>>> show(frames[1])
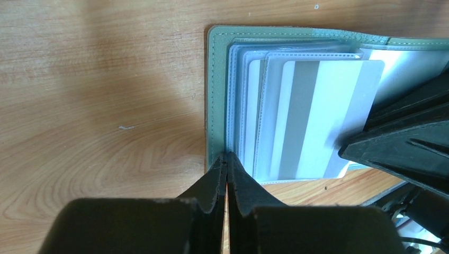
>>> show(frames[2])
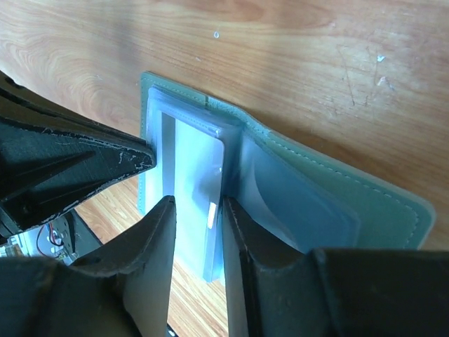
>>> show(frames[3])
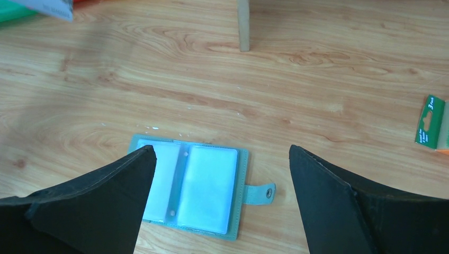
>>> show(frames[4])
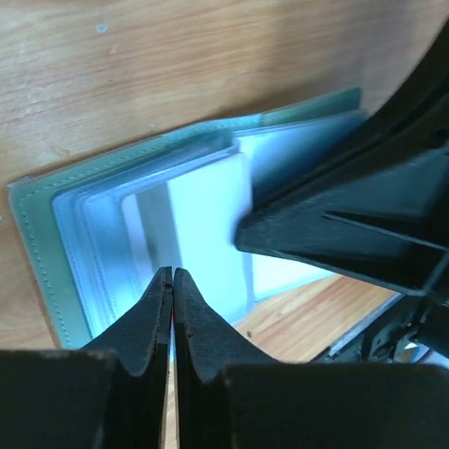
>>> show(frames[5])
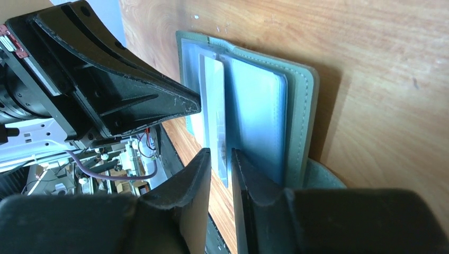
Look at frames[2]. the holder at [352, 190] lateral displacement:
Right by 61 mm.
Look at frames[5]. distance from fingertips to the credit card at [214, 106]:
31 mm.
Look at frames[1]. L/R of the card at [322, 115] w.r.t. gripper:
Right.
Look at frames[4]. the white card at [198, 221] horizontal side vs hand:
Right.
